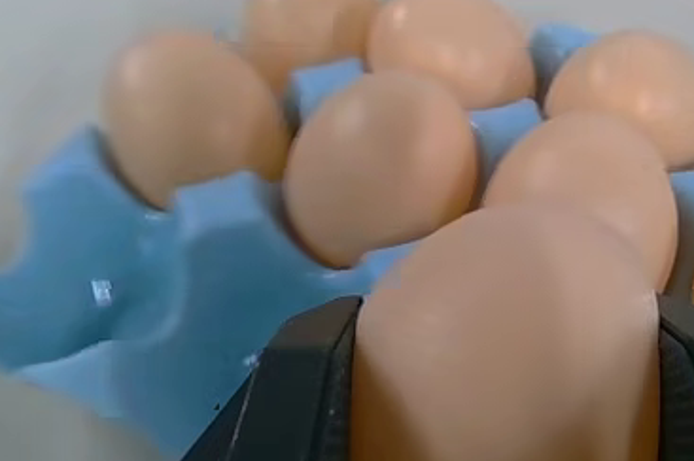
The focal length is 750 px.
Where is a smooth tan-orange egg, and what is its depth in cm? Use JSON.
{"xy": [193, 116], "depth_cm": 17.3}
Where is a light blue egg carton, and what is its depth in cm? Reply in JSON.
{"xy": [135, 310], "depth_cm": 17.2}
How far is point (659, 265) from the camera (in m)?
0.155
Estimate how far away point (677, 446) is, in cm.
7.5
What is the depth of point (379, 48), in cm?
19.4
